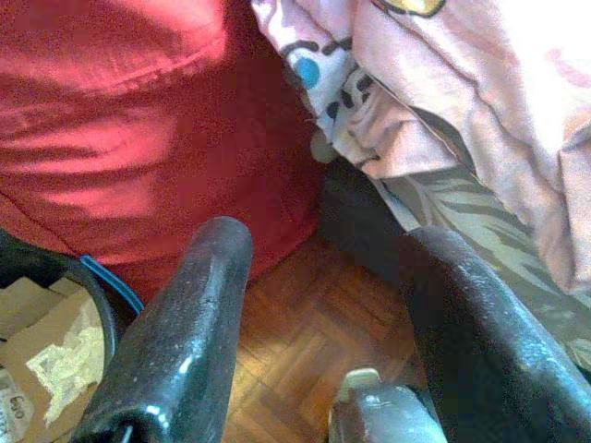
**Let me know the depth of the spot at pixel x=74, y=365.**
about 487 millimetres

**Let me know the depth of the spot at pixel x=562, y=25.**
about 268 millimetres

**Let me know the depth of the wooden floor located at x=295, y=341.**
about 649 millimetres

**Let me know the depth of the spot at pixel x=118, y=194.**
about 373 millimetres

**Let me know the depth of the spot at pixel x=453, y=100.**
about 301 millimetres

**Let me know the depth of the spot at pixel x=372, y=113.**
about 346 millimetres

